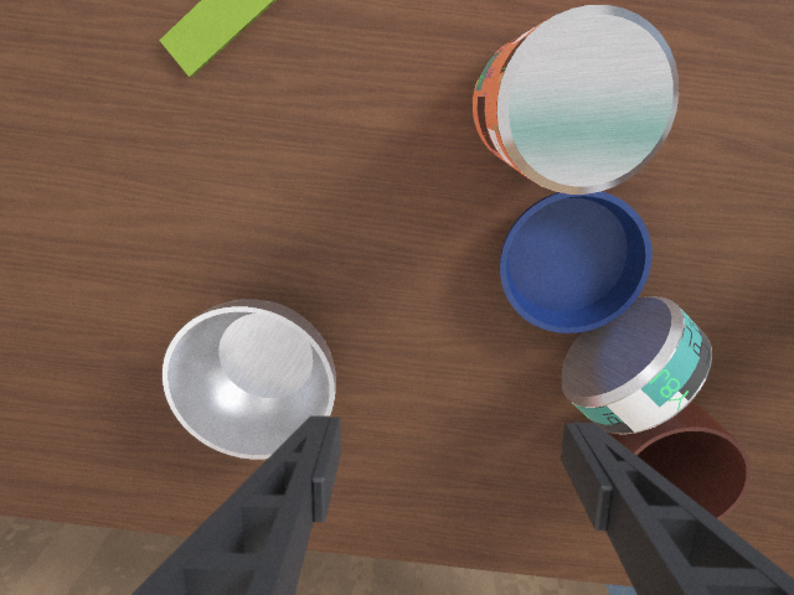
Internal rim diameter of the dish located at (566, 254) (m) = 0.08
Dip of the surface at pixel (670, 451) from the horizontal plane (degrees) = 76
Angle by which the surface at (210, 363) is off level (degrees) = 49
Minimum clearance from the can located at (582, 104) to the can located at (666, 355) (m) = 0.10
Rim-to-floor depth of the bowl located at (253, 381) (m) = 0.04
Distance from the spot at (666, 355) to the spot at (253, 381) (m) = 0.27
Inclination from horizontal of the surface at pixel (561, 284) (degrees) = 0
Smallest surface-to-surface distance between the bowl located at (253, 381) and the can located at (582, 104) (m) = 0.15
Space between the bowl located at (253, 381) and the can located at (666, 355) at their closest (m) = 0.14
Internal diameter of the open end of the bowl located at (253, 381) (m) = 0.10
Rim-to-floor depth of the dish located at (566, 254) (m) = 0.02
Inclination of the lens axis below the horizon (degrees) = 70
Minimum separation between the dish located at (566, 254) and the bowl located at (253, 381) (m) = 0.12
